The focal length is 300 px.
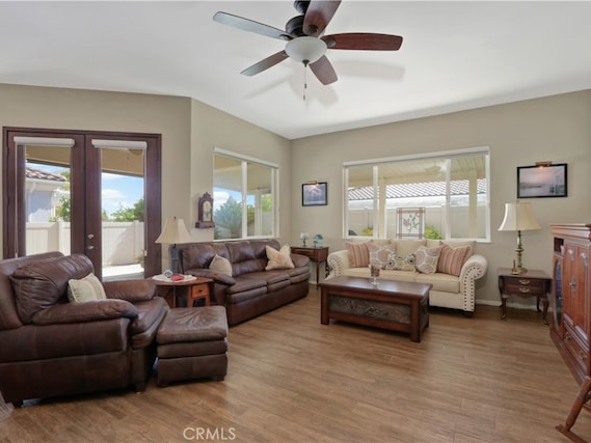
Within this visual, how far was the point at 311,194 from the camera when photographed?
6040 millimetres

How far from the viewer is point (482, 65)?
3266 millimetres

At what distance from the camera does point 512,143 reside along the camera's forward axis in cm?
430

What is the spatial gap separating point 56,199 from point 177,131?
5.85 ft

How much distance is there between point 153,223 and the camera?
411 centimetres

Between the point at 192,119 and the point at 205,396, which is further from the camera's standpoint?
the point at 192,119

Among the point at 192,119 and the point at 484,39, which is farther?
the point at 192,119

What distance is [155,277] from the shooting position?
3.32 metres

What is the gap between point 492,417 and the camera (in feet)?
6.22

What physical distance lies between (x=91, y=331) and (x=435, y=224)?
4.80m

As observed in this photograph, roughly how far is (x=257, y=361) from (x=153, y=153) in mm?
3133

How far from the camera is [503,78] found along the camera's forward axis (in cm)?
357

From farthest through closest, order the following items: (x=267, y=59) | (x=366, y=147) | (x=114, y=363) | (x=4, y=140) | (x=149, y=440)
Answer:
(x=366, y=147)
(x=4, y=140)
(x=267, y=59)
(x=114, y=363)
(x=149, y=440)

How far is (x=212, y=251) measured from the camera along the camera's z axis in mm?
4103

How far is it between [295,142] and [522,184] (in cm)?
396

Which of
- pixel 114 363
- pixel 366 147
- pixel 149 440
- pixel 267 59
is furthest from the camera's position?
pixel 366 147

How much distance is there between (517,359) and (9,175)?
5938 mm

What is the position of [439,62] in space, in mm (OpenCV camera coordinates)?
(1536, -1693, 3193)

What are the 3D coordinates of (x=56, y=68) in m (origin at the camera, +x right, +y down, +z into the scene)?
(-2.70, -1.72, 3.33)

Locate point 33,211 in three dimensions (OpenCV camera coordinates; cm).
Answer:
(-337, -13, 380)

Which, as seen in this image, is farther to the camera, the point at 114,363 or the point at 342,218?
the point at 342,218

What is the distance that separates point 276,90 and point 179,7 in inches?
66.3

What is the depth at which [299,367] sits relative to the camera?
2518mm
